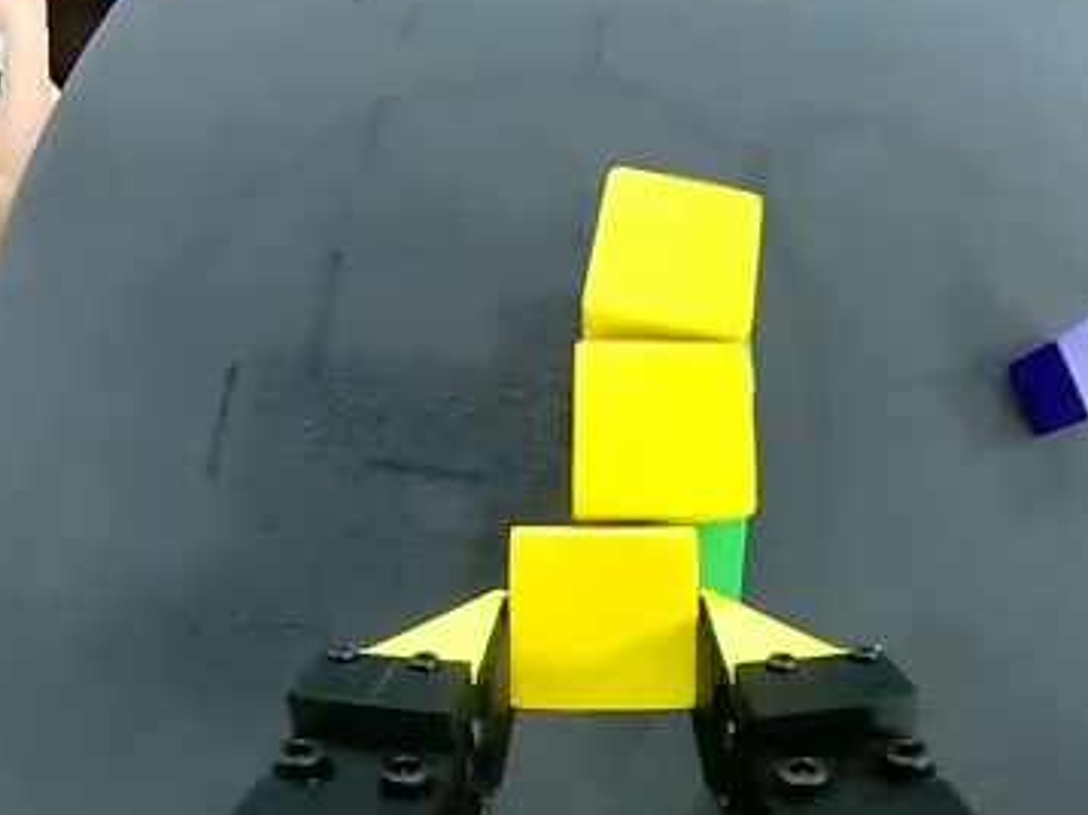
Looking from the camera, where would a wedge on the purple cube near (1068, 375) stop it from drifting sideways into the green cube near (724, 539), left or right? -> left
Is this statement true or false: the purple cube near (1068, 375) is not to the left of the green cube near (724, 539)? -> true
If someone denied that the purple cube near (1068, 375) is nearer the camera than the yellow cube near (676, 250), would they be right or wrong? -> right
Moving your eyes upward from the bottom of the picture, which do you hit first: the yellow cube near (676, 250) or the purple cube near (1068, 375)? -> the purple cube
